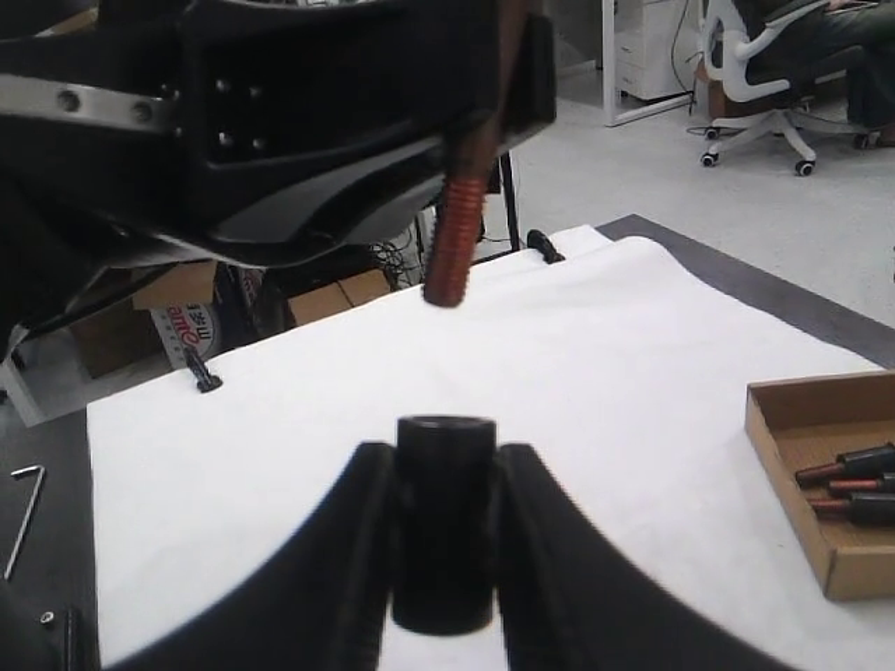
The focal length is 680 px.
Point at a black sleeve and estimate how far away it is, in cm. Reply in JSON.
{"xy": [444, 526], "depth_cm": 10.7}
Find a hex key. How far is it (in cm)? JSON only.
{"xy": [27, 517], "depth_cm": 55.0}
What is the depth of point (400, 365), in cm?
65.9
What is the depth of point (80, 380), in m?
2.341
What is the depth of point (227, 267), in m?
2.068
